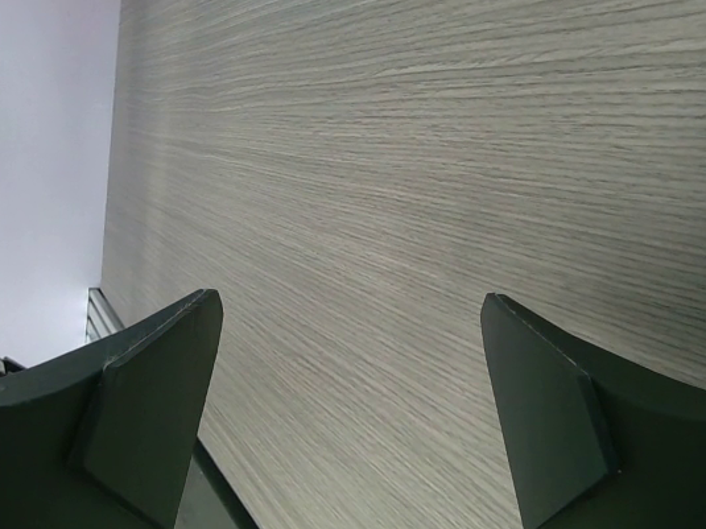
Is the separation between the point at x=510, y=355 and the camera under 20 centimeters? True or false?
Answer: true
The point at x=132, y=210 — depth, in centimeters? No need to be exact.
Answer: 60
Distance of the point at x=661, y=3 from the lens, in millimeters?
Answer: 138
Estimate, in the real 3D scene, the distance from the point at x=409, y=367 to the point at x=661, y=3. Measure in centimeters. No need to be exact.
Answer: 15
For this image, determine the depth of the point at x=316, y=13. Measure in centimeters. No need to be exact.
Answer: 28
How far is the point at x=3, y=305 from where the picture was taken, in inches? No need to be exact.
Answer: 29
